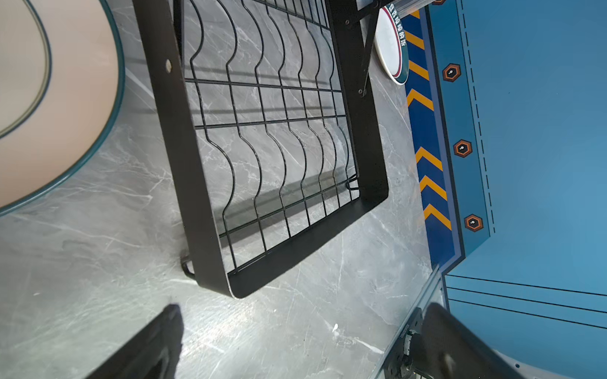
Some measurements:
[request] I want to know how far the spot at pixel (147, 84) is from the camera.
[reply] Roughly 8.0 inches.
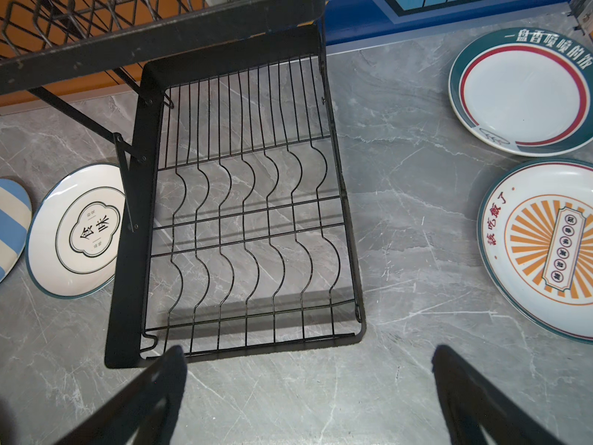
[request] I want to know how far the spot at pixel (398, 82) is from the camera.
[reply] Roughly 15.4 inches.
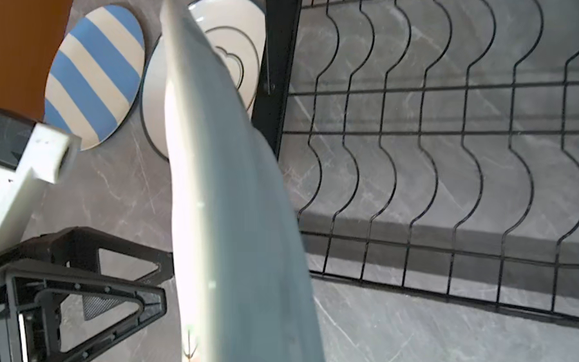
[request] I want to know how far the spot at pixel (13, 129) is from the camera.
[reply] Roughly 10.7 inches.
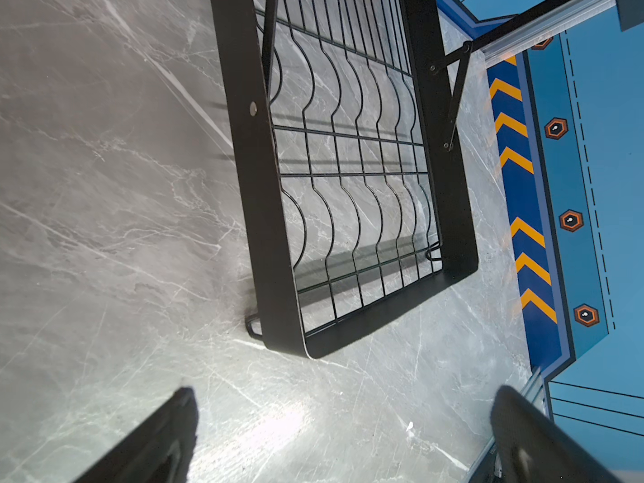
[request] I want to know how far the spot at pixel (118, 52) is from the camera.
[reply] Roughly 8.1 inches.
